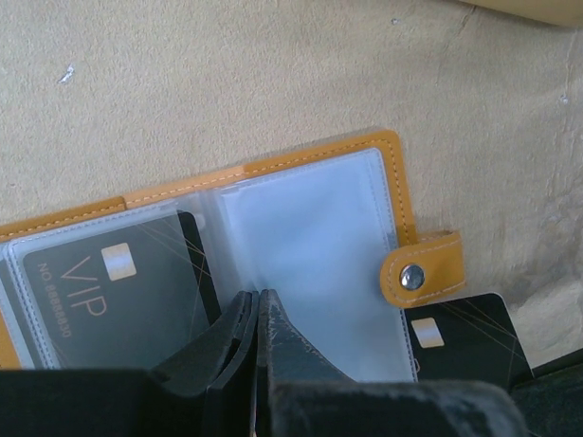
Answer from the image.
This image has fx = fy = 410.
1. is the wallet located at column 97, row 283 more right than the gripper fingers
No.
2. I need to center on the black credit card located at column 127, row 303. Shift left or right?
Left.
